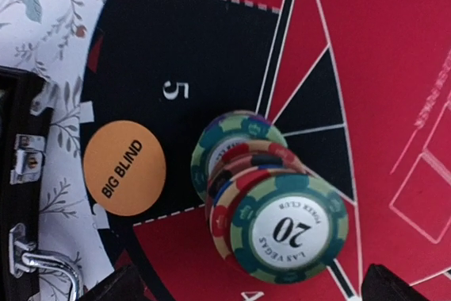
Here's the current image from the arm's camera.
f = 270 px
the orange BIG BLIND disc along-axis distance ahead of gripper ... 0.046 m.
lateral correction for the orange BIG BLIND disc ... Left.
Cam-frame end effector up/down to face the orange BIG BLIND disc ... Up.
